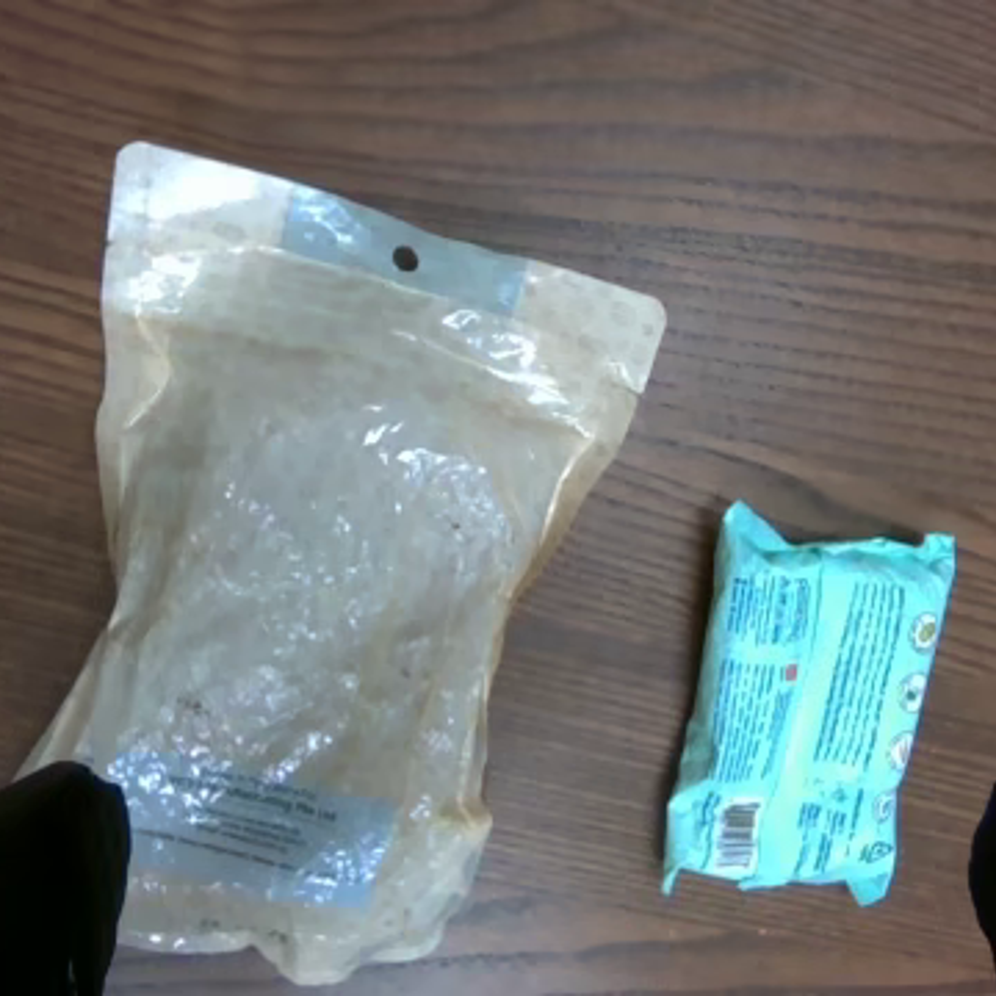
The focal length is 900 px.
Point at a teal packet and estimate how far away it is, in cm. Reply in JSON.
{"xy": [828, 607], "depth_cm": 27.6}
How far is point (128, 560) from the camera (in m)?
0.244
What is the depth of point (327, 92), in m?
0.271
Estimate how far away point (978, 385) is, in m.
0.306
